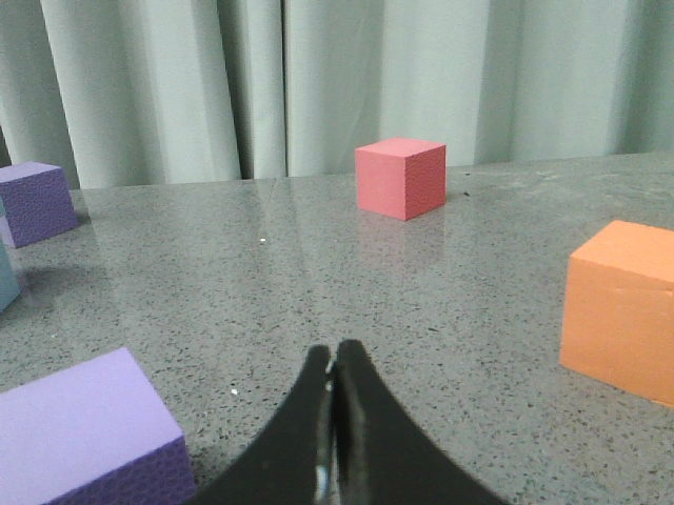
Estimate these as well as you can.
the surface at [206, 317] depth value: 332 mm
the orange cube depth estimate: 232 mm
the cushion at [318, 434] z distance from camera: not visible
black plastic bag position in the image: not in this picture
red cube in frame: yes
